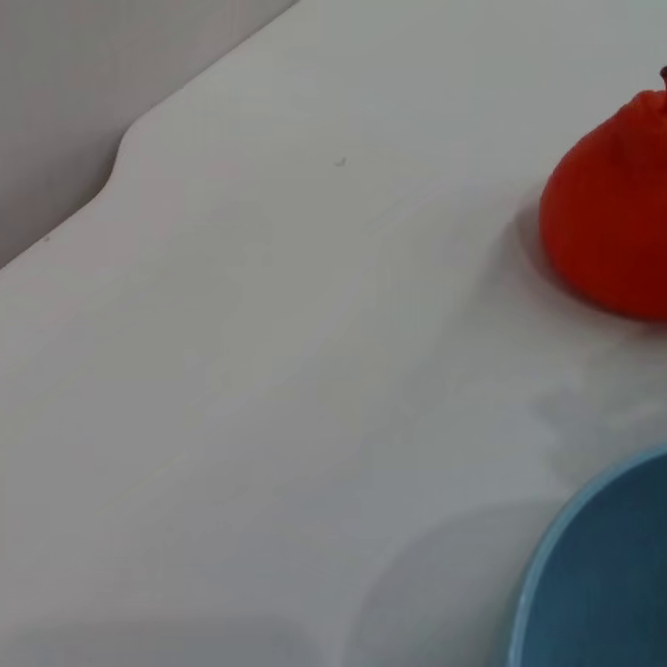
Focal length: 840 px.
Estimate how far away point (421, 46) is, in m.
0.461
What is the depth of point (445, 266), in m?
0.354
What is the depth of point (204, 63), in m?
0.445
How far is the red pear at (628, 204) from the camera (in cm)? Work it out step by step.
True span ≈ 8.0 cm
Edges: (628, 103), (628, 317)
Span in pixels = 317 - 103 = 214 px
Depth = focal length · true span / span in pixels = 840 · 8.0 / 214 = 31.4 cm
